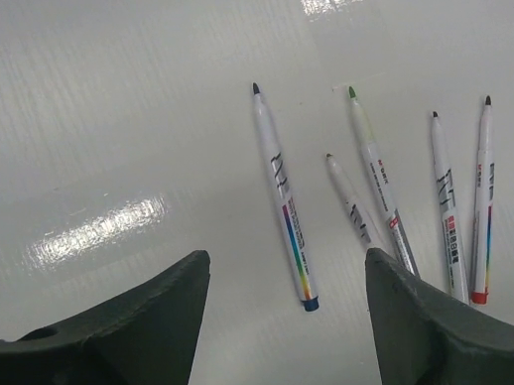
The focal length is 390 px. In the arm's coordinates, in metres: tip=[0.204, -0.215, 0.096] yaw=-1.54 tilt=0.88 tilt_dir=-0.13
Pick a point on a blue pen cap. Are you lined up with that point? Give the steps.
Blue pen cap: pixel (310, 305)
Spot straight below the gripper: (265, 238)
Gap right in the image: about 0.026 m
Gap up in the image: about -0.039 m
Image right, in the arm's axes = (cos(yaw), sin(yaw)) = (cos(-1.54), sin(-1.54)) = (0.031, -1.000)
Image up, in the arm's axes = (-sin(yaw), cos(yaw)) = (1.000, 0.031)
Move = gap right * image right + gap up * image up = 0.026 * (0.031, -1.000) + (-0.039) * (1.000, 0.031) = (-0.038, -0.027) m
Target = tip + move = (0.204, -0.215) + (-0.038, -0.027) = (0.166, -0.242) m
Length of the move = sqrt((-0.038)^2 + (-0.027)^2) = 0.047 m
Lined up (within 0.02 m)? 0.047 >= 0.02, so no
